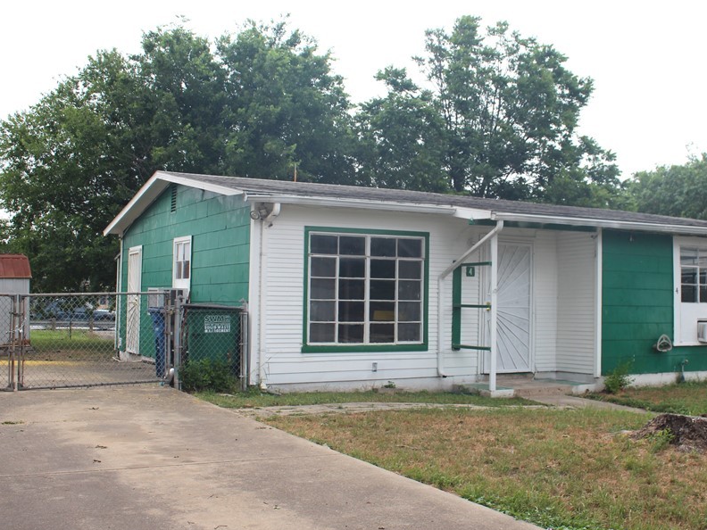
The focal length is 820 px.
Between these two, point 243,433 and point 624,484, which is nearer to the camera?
point 624,484

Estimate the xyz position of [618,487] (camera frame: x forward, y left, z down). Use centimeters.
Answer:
(572, -188, 158)

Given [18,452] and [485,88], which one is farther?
[485,88]

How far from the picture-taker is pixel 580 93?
33.8m

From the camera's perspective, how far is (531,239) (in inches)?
523

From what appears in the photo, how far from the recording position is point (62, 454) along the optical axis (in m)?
6.75

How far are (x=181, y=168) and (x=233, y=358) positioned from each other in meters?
14.0

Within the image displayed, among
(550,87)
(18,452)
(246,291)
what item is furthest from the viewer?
(550,87)

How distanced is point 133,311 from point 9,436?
8.88 m

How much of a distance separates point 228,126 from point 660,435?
20555 millimetres

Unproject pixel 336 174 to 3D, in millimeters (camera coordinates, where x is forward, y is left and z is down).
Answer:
(28436, 570, -3162)

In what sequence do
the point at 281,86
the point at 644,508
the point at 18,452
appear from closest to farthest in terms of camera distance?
1. the point at 644,508
2. the point at 18,452
3. the point at 281,86

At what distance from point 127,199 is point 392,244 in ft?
43.8

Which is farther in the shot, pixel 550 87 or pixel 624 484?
pixel 550 87

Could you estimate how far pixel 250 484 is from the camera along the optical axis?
5812mm

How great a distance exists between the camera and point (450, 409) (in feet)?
32.1

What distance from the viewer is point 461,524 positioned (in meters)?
4.90

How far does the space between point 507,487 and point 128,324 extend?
12490 millimetres

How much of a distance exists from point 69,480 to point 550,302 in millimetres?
9271

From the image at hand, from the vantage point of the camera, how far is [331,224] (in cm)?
1144

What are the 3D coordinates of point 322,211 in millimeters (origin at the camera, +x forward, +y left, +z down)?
(11363, 425, -740)

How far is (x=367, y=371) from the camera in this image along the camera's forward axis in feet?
38.3

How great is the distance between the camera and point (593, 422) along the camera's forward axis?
8729 mm
